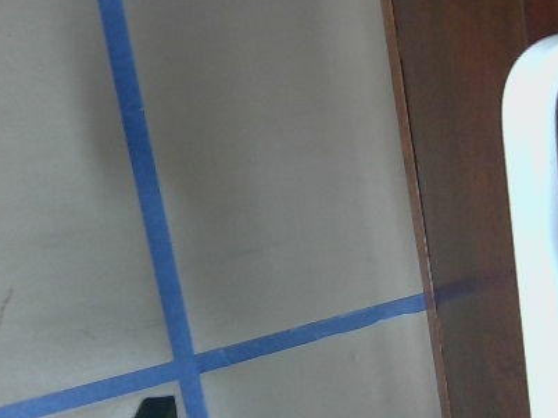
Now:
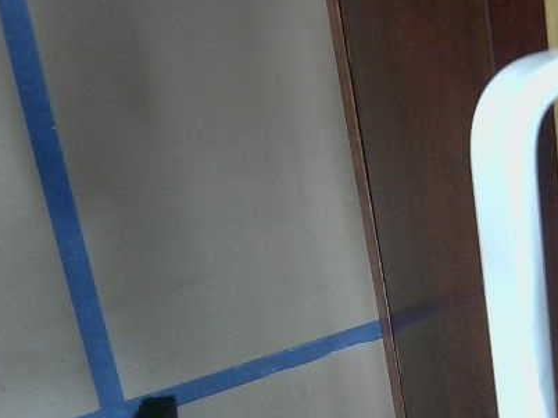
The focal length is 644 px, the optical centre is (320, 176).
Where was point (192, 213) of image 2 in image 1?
[257, 187]
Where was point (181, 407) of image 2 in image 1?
[242, 364]
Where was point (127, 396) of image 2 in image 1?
[196, 350]
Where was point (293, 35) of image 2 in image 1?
[350, 30]
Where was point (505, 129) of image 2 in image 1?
[535, 96]
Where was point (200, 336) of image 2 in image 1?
[262, 299]
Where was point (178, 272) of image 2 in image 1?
[244, 241]
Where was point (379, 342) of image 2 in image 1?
[423, 313]
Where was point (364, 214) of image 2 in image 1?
[411, 194]
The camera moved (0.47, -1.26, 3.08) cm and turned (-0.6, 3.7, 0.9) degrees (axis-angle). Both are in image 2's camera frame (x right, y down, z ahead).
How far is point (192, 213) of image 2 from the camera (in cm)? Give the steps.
In image 1: (257, 187)
Lens distortion: small
Corrected for the turn = (257, 187) rotated by (0.6, -3.7, -0.9) degrees = (215, 182)
Disparity in y = 182 - 213 = -31 px
Pixels from centre = 182 - 176 = 6 px
Depth = (focal length * move down - pixels from centre * move ahead) / disparity = (644 * (-1.26) - 6 * 3.08) / (-31) = (-811.44 - 18.48) / (-31) = -829.92 / (-31) = 26.8 cm
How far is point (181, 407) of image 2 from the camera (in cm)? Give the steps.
In image 1: (242, 364)
Lens distortion: small
Corrected for the turn = (242, 364) rotated by (0.6, -3.7, -0.9) degrees = (203, 360)
Disparity in y = 360 - 407 = -47 px
Pixels from centre = 360 - 176 = 184 px
Depth = (focal length * move down - pixels from centre * move ahead) / disparity = (644 * (-1.26) - 184 * 3.08) / (-47) = (-811.44 - 566.72) / (-47) = -1378.16 / (-47) = 29.3 cm
